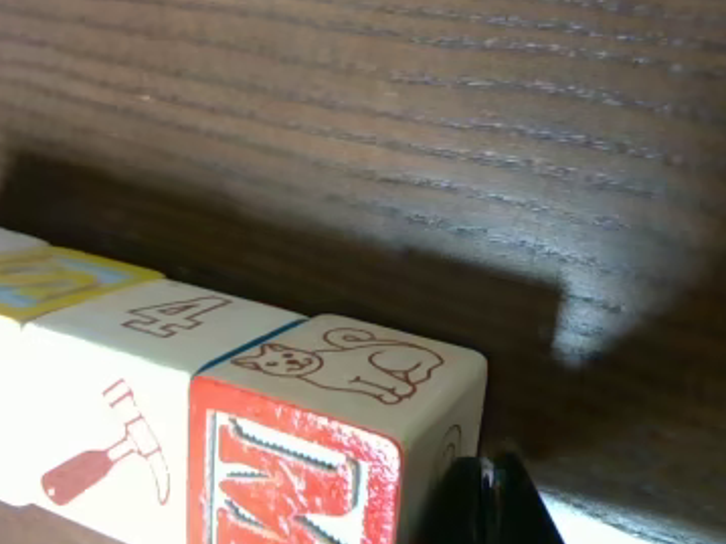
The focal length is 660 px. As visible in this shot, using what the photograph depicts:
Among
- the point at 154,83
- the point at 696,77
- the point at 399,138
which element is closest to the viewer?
the point at 696,77

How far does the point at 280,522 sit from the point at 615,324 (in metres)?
0.052

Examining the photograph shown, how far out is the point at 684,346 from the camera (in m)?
0.083

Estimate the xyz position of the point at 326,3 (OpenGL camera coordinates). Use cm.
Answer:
(-0.5, 4.1, -10.2)

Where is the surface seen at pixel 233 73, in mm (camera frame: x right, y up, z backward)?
(-21, 33, -114)

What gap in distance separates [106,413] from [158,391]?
11 millimetres

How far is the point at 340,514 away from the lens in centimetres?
8.2

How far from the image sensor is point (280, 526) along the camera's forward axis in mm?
88

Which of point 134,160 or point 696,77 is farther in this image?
point 134,160

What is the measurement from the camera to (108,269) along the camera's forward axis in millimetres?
129

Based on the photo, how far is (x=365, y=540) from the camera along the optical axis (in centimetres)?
8.1

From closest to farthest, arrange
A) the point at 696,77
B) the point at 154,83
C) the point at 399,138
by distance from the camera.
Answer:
the point at 696,77, the point at 399,138, the point at 154,83

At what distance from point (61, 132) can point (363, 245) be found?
0.070 metres

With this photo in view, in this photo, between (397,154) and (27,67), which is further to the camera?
(27,67)

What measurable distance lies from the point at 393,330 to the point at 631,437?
4.0 centimetres

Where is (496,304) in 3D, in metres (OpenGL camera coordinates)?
(0.020, -0.005, -0.096)

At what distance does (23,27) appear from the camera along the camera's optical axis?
13.8 cm

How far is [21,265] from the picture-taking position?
0.421 ft

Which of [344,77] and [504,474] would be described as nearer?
[504,474]

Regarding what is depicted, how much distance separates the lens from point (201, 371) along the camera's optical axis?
0.092 m

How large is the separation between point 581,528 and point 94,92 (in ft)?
0.380

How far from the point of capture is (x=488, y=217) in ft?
0.309

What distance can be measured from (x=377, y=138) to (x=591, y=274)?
0.126ft
